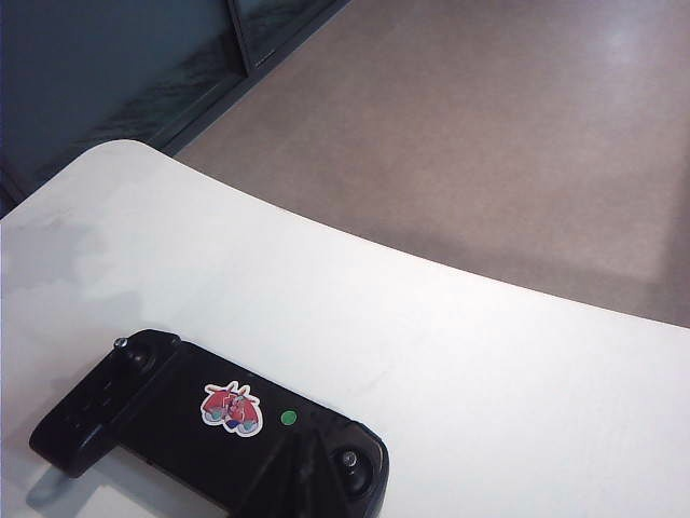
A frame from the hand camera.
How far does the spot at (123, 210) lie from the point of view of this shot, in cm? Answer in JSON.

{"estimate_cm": 50.0}

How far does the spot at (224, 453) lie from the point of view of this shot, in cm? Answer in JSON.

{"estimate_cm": 31.0}

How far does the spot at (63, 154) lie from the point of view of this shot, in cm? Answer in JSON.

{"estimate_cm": 143.5}

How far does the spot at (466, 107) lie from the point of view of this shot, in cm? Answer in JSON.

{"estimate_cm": 180.7}

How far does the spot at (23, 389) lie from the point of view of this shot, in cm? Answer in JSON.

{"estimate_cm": 38.1}

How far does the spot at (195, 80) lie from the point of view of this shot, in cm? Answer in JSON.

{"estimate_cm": 176.0}

